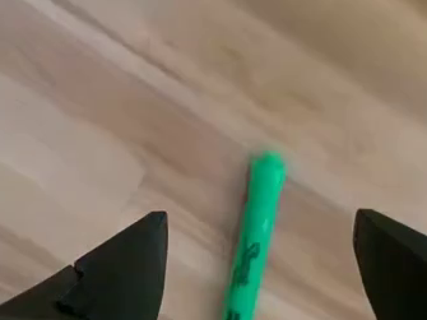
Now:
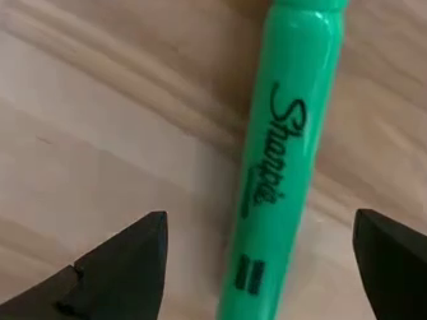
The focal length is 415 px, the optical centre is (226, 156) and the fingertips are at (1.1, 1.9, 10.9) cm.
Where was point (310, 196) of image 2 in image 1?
[263, 283]
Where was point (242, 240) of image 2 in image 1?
[230, 301]
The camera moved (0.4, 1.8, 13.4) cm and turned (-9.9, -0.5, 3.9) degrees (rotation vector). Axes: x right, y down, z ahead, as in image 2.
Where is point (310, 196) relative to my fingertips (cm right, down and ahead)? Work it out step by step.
In image 1: (263, 283)
Lens distortion: small
Corrected for the turn = (263, 283) rotated by (9.9, 0.5, -3.9) degrees = (271, 205)
Disparity in x = 271 - 310 = -39 px
Pixels from centre = 271 - 226 = 45 px
Depth = (focal length · move right - pixels from centre · move ahead) / disparity = (415 · 0.4 - 45 · 13.4) / (-39) = (166 - 603) / (-39) = -437 / (-39) = 11.2 cm
Right of the camera = (x - centre x) · depth / focal length = (310 - 226) · 11.2 / 415 = 2.3 cm
Down from the camera = (y - centre y) · depth / focal length = (196 - 156) · 11.2 / 415 = 1.1 cm
From the fingertips = (right, down, depth) - fingertips = (2.3, 1.1, 11.2) - (1.1, 1.9, 10.9) = (1.2, -0.8, 0.3) cm
Between the fingers? maybe
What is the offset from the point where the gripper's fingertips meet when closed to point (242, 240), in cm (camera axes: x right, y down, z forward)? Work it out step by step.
In image 1: (230, 301)
Lens distortion: small
Corrected for the turn = (230, 301) rotated by (9.9, 0.5, -3.9) degrees = (240, 224)
Disparity in y = 224 - 240 = -16 px
Pixels from centre = 224 - 156 = 68 px
Depth = (focal length · move down - pixels from centre · move ahead) / disparity = (415 · 1.8 - 68 · 13.4) / (-16) = (747 - 911.2) / (-16) = -164.2 / (-16) = 10.3 cm
Right of the camera = (x - centre x) · depth / focal length = (242 - 226) · 10.3 / 415 = 0.4 cm
Down from the camera = (y - centre y) · depth / focal length = (240 - 156) · 10.3 / 415 = 2.1 cm
From the fingertips = (right, down, depth) - fingertips = (0.4, 2.1, 10.3) - (1.1, 1.9, 10.9) = (-0.7, 0.2, -0.6) cm
Between the fingers? yes
